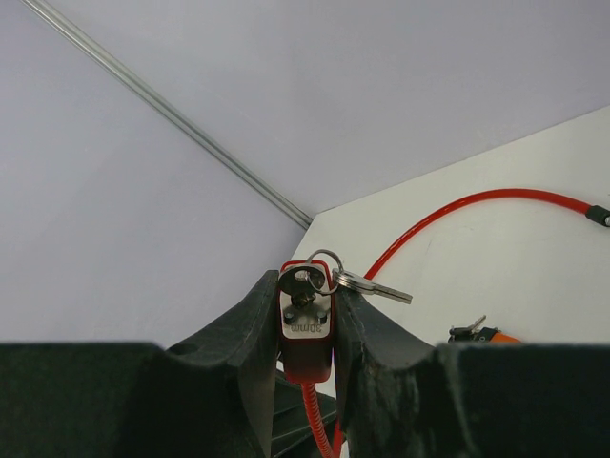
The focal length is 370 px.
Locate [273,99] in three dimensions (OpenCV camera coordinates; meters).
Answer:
(-0.074, -0.280, 0.782)

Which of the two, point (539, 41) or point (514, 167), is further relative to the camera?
point (514, 167)

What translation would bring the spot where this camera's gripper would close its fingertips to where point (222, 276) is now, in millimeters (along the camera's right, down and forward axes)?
(-233, 98, 868)

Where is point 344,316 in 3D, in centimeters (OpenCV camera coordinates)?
(1.0, 2.2, 10.1)

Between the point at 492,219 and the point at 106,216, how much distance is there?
838 mm

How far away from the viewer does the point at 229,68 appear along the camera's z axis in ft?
2.512

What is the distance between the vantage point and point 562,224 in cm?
43.1

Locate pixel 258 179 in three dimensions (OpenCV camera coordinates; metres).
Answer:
(-0.144, -0.155, 1.088)

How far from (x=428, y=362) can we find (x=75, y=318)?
0.978 meters

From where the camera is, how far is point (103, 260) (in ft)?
2.890

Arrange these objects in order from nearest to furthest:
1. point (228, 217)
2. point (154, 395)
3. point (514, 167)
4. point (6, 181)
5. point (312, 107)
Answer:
point (154, 395) → point (514, 167) → point (312, 107) → point (6, 181) → point (228, 217)

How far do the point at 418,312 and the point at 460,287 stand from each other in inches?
2.69

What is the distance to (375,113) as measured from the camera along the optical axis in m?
0.687

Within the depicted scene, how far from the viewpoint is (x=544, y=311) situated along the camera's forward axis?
38.2 cm

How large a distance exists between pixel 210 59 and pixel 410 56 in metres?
0.424

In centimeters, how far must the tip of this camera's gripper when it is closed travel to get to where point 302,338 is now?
3.1

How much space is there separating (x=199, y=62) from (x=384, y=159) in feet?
1.459

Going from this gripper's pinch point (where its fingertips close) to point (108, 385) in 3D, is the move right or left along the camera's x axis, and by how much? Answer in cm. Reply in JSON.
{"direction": "left", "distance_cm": 1.7}

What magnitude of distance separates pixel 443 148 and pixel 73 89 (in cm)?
87.0

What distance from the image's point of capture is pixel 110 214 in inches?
35.52

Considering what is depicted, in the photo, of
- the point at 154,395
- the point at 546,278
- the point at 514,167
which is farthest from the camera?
the point at 514,167

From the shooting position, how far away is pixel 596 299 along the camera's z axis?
13.80 inches

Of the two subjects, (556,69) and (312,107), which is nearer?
(556,69)

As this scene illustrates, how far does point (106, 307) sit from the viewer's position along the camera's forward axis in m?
0.870

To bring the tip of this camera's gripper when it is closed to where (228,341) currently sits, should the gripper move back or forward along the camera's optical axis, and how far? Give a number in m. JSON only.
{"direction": "back", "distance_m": 0.070}

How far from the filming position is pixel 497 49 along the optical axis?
497mm

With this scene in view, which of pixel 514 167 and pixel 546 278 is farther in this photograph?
pixel 514 167
